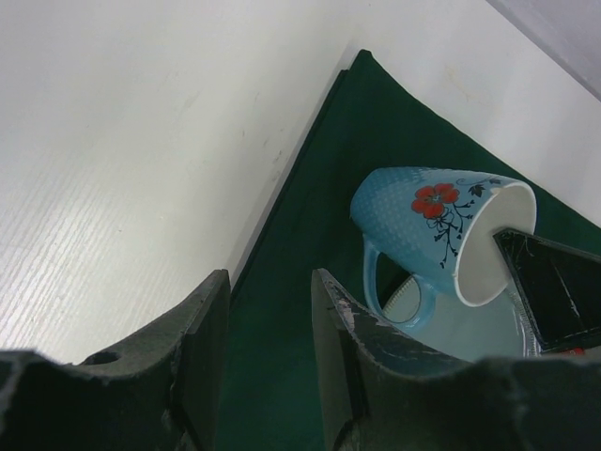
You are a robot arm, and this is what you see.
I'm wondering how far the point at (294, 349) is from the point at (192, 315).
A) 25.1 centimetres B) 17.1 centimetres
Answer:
A
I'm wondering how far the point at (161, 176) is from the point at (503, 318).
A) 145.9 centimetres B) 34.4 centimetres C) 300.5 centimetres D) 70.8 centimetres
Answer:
B
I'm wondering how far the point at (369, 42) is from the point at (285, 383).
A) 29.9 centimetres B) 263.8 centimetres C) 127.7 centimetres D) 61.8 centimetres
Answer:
A
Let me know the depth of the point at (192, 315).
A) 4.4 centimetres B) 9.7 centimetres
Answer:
B
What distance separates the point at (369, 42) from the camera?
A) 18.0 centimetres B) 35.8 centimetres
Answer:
B
